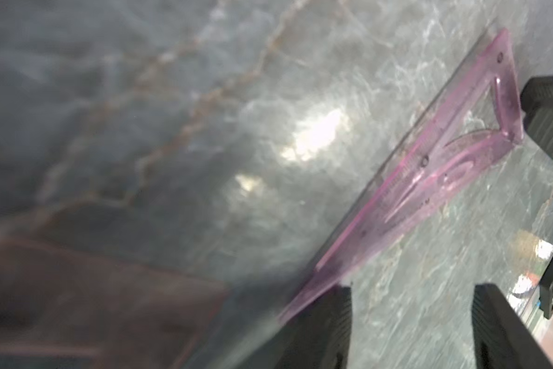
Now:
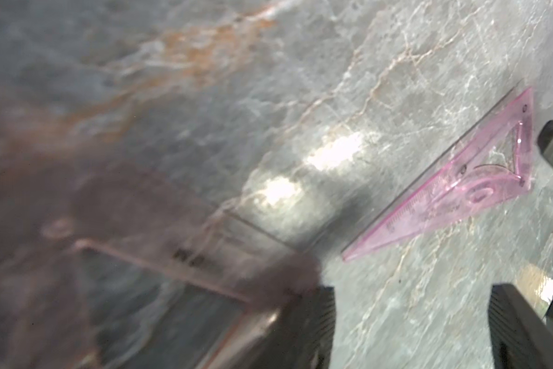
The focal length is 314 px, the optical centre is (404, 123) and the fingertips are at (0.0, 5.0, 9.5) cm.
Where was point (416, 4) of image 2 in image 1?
out of view
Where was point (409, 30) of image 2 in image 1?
out of view
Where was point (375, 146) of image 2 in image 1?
[291, 120]
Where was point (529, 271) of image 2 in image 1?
[518, 246]
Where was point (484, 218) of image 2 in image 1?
[462, 197]
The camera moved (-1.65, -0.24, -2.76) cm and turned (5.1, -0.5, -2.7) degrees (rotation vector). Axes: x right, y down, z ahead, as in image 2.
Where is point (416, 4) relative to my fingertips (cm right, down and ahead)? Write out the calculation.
In image 1: out of view, so can't triangulate
Depth by eye ≈ 9.8 cm
Right of the camera ≈ 0.4 cm
Down from the camera ≈ -3.4 cm
Offset = (right, down, depth) - fingertips = (0.4, -3.4, 9.8) - (0.0, 5.0, 9.5) = (0.4, -8.4, 0.3) cm
Between the fingers? no
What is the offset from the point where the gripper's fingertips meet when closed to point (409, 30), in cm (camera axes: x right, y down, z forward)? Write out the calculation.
In image 1: out of view, so can't triangulate
Depth by eye ≈ 9.8 cm
Right of the camera ≈ 0.1 cm
Down from the camera ≈ -2.7 cm
Offset = (right, down, depth) - fingertips = (0.1, -2.7, 9.8) - (0.0, 5.0, 9.5) = (0.1, -7.7, 0.3) cm
Between the fingers? no
